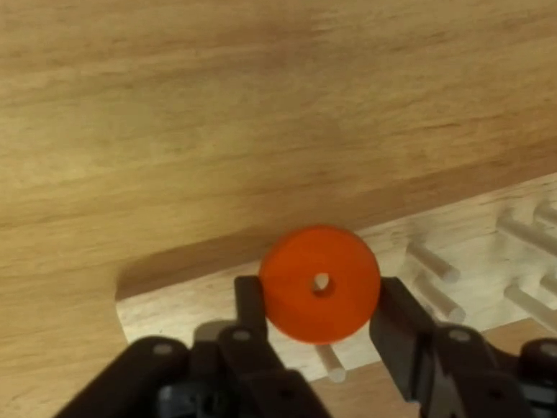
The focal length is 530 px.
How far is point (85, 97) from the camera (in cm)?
17.2
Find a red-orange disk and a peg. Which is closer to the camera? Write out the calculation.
Red-orange disk: at (316, 314), depth ≈ 15.3 cm
Peg: at (553, 246), depth ≈ 17.4 cm
Depths: 15.3 < 17.4
Closer to the camera: red-orange disk
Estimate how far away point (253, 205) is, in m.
0.189
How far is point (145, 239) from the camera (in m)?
0.189
